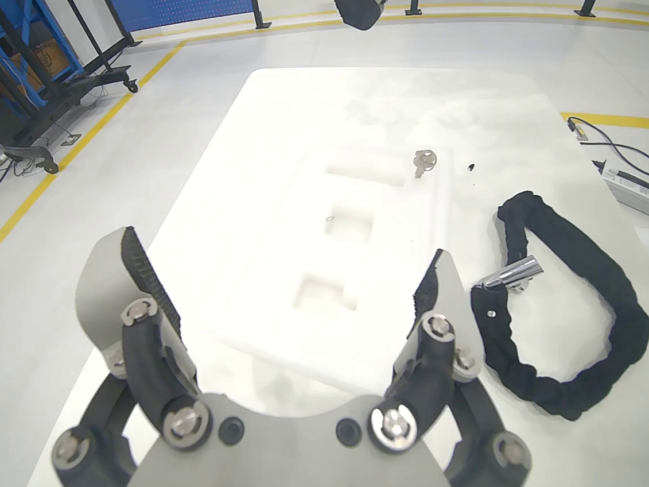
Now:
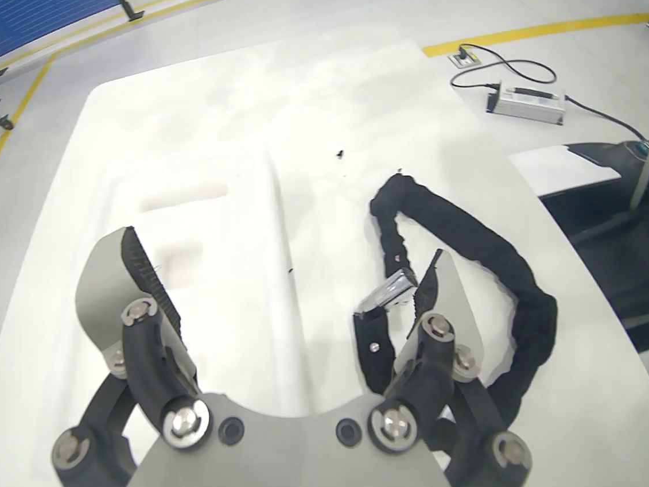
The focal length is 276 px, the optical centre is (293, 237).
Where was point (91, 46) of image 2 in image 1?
[218, 42]
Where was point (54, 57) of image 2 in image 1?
[184, 43]
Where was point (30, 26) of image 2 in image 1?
[172, 11]
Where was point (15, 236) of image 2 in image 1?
[117, 179]
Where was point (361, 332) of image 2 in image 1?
[481, 300]
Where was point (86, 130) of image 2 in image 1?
[247, 100]
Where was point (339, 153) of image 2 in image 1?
[471, 165]
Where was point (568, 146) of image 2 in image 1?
out of view
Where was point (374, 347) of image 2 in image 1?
[491, 313]
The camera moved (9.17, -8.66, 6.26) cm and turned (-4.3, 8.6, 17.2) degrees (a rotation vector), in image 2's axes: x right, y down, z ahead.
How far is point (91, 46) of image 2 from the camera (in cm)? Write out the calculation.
Match in image 1: (218, 42)
Lens distortion: too large to triangulate
Depth by eye ≈ 221.3 cm
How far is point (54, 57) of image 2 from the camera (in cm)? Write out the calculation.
Match in image 1: (184, 43)
Lens distortion: too large to triangulate
Depth by eye ≈ 227.6 cm
